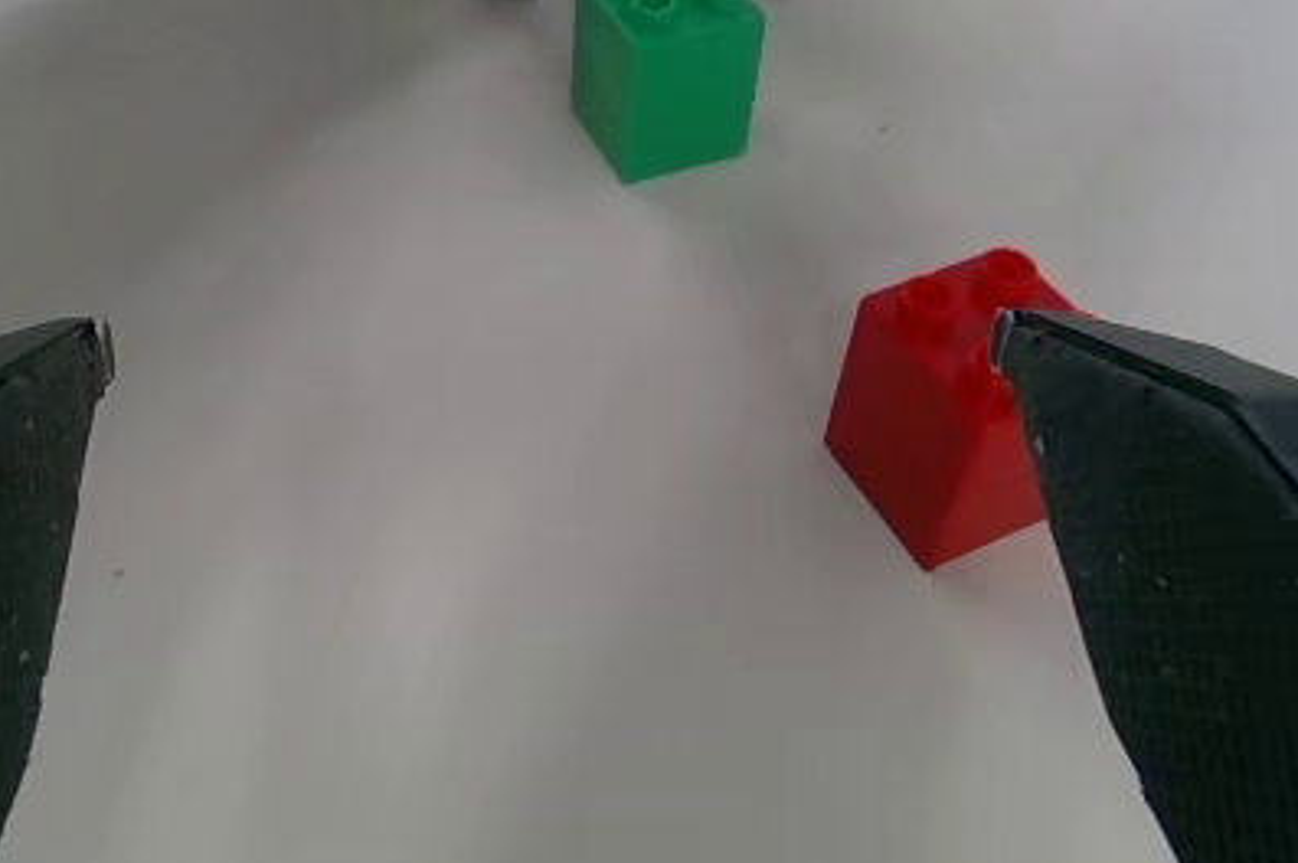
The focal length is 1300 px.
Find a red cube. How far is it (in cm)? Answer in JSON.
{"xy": [959, 406], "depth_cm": 18.9}
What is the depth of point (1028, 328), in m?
0.10
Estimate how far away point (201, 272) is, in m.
0.26
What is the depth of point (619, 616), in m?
0.20
